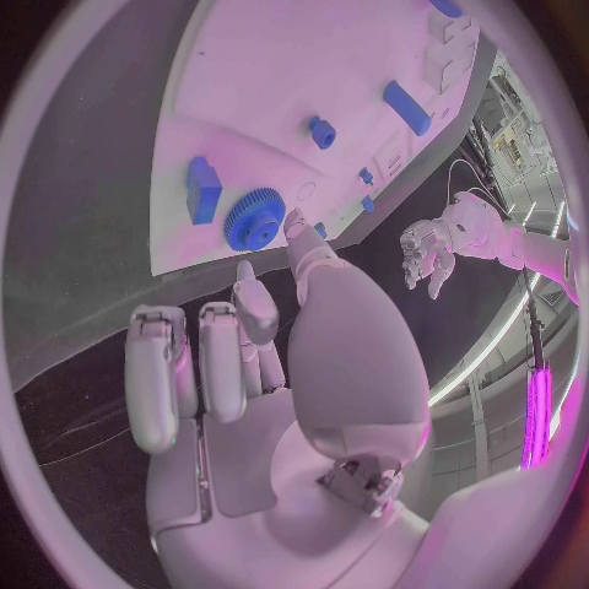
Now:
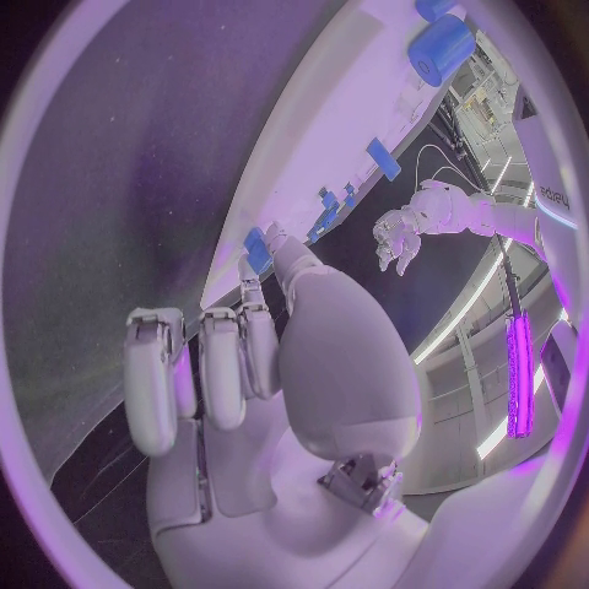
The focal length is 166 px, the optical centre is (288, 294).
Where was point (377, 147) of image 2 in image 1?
[398, 93]
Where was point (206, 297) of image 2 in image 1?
[158, 252]
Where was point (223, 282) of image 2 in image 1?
[183, 239]
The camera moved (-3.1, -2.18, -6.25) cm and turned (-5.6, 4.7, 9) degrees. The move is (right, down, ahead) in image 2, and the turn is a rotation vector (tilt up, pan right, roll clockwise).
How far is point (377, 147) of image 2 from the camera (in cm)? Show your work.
Match in image 1: (398, 93)
Lens distortion: too large to triangulate
Depth ≈ 12.3 cm
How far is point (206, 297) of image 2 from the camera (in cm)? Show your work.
Match in image 1: (158, 252)
Lens distortion: too large to triangulate
Depth ≈ 15.6 cm
